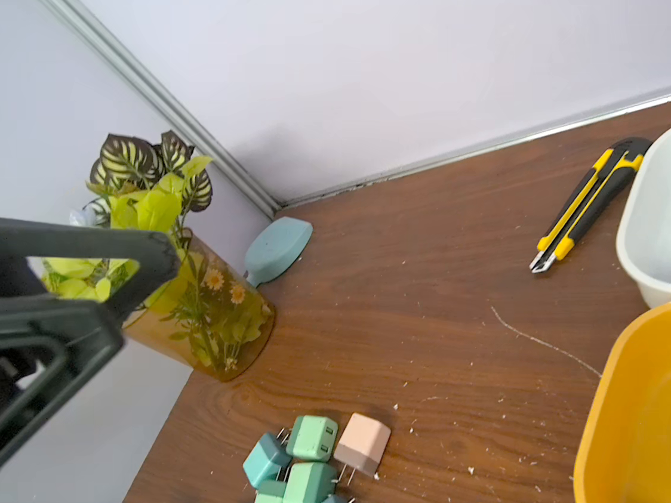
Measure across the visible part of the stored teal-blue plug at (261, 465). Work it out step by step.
Actual size ≈ 5.3 cm
Edge pixels: (249, 480), (280, 444)
Size in the image = √((280 - 249)² + (480 - 444)²) = 48 px
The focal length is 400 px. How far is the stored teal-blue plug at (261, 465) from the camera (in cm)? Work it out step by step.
Distance = focal length · actual size / size in the image = 400 · 5.3 / 48 = 44.2 cm
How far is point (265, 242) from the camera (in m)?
0.80
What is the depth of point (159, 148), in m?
0.56
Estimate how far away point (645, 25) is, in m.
0.40
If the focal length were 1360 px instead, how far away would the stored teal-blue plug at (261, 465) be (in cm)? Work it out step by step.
Distance = focal length · actual size / size in the image = 1360 · 5.3 / 48 = 150.2 cm
